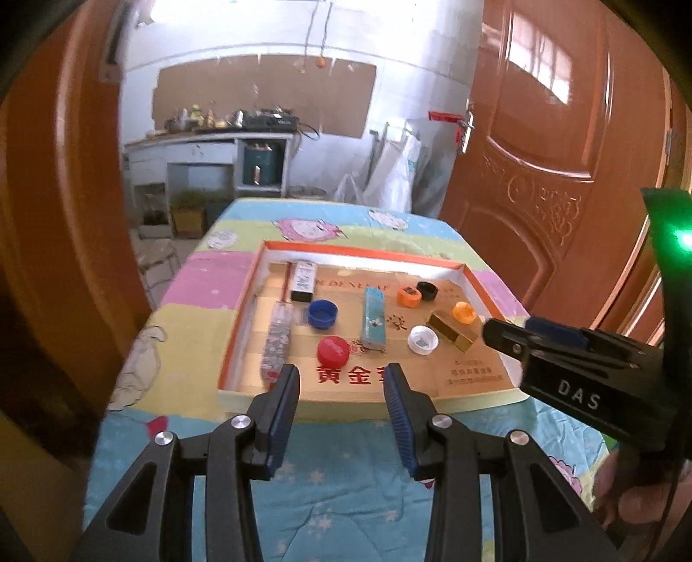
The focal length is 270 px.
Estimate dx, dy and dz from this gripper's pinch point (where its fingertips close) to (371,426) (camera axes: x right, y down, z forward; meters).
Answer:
(0.023, 0.064, 0.063)

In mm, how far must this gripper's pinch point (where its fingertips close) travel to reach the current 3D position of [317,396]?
92

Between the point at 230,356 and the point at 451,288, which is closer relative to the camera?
the point at 230,356

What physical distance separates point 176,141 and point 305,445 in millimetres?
1791

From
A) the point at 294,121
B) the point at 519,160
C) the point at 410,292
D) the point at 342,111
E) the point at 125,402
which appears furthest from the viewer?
the point at 342,111

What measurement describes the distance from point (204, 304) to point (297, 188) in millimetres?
1839

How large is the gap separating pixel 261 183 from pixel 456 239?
1.43m

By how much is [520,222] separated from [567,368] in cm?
76.3

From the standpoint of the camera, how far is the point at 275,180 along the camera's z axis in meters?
1.58

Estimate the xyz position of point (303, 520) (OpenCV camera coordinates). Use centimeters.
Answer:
(-2.6, 14.3, 12.9)

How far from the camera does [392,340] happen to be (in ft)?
0.89

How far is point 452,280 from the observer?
38.5cm

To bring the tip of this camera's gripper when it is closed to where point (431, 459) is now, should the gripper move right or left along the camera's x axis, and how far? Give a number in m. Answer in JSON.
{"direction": "right", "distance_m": 0.027}

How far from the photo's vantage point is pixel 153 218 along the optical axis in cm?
155.6

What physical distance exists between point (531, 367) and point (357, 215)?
0.52 meters

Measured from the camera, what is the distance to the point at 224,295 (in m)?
0.29

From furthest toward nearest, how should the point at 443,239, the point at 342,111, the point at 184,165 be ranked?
1. the point at 342,111
2. the point at 184,165
3. the point at 443,239

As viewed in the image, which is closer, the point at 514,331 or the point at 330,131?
the point at 514,331

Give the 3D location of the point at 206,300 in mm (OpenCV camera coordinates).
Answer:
(-155, -2, 273)

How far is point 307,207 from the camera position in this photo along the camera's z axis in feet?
1.84

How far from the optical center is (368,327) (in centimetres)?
25.9

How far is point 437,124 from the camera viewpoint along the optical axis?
1.58 metres

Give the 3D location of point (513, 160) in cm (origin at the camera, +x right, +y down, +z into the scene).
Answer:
(53.9, -44.9, 62.6)

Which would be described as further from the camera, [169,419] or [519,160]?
[519,160]

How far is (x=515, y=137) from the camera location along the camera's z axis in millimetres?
593

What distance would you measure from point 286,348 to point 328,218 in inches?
14.49

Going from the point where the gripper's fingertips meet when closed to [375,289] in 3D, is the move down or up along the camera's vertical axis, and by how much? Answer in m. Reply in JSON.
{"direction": "up", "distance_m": 0.049}
